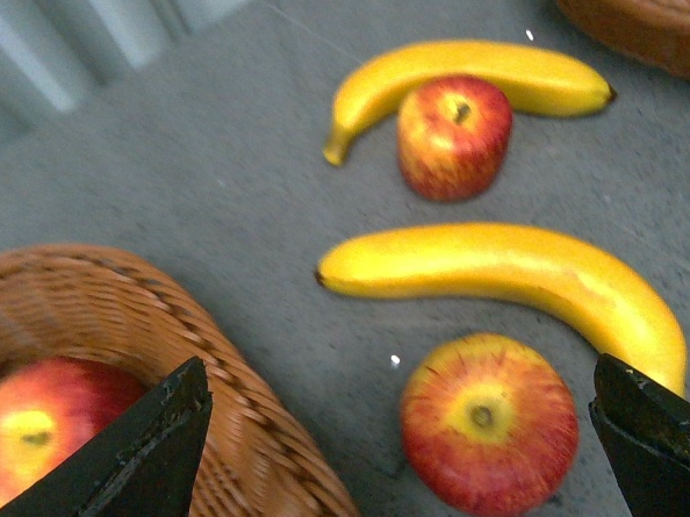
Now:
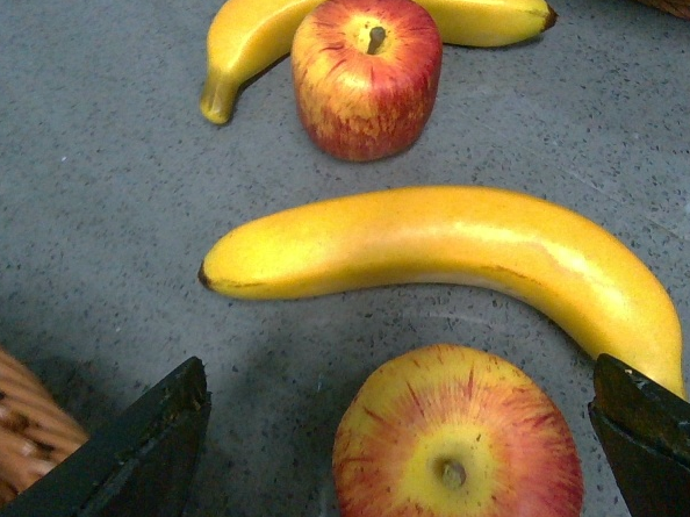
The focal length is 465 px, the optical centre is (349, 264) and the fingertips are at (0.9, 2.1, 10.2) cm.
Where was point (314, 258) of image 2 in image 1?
[399, 268]
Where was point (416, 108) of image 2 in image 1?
[488, 164]
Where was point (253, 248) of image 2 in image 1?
[355, 256]
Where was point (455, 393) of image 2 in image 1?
[490, 362]
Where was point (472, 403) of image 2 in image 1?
[501, 370]
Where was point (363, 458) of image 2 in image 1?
[421, 397]
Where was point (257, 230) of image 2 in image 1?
[358, 245]
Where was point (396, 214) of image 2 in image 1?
[464, 241]
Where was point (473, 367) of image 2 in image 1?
[505, 347]
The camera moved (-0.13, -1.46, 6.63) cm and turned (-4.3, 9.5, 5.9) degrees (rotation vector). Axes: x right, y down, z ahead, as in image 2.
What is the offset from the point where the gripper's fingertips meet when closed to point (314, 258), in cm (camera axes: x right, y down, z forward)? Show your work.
In image 1: (399, 268)
Lens distortion: small
Without the rotation = (399, 268) rotated by (4.3, -9.5, -5.9) degrees = (320, 232)
Disparity in y = 232 - 258 = -26 px
Pixels from centre = 232 - 264 = -32 px
Depth = (focal length * move down - pixels from centre * move ahead) / disparity = (465 * (-1.46) - (-32) * 6.63) / (-26) = (-678.9 - (-212.16)) / (-26) = -466.74 / (-26) = 18.0 cm
Right of the camera = (x - centre x) * depth / focal length = (314 - 349) * 18.0 / 465 = -1.4 cm
Down from the camera = (y - centre y) * depth / focal length = (258 - 264) * 18.0 / 465 = -0.2 cm
Offset = (right, down, depth) - fingertips = (-1.4, -0.2, 18.0) - (0.9, 2.1, 10.2) = (-2.3, -2.3, 7.8) cm
Is that point where the fingertips would close? no
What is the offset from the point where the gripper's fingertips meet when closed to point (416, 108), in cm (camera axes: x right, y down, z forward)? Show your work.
In image 1: (488, 164)
Lens distortion: small
Without the rotation = (488, 164) rotated by (4.3, -9.5, -5.9) degrees = (397, 121)
Disparity in x = 397 - 416 = -19 px
Pixels from centre = 397 - 349 = 48 px
Depth = (focal length * move right - pixels from centre * move ahead) / disparity = (465 * (-0.13) - 48 * 6.63) / (-19) = (-60.45 - 318.24) / (-19) = -378.69 / (-19) = 19.9 cm
Right of the camera = (x - centre x) * depth / focal length = (416 - 349) * 19.9 / 465 = 2.9 cm
Down from the camera = (y - centre y) * depth / focal length = (108 - 264) * 19.9 / 465 = -6.7 cm
Offset = (right, down, depth) - fingertips = (2.9, -6.7, 19.9) - (0.9, 2.1, 10.2) = (2.0, -8.8, 9.7) cm
Is that point where the fingertips would close? no
